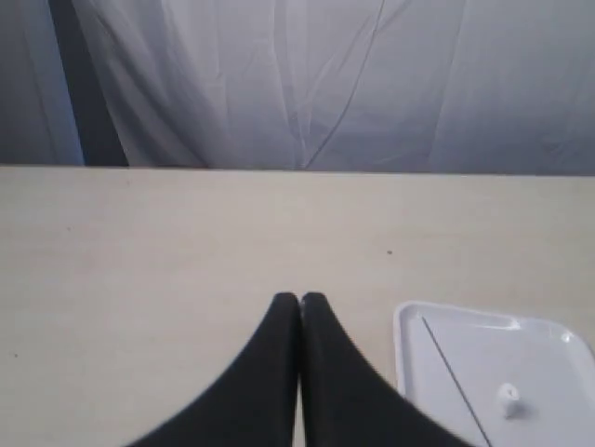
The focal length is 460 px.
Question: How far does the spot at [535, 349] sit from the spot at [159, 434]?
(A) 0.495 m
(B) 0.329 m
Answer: A

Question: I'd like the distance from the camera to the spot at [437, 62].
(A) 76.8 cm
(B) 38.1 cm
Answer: A

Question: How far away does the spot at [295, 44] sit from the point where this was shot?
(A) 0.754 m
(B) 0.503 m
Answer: A

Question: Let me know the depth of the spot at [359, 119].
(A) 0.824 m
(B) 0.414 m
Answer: A

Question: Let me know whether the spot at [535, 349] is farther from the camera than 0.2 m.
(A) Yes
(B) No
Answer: A

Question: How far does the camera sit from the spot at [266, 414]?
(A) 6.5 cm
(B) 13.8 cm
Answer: A

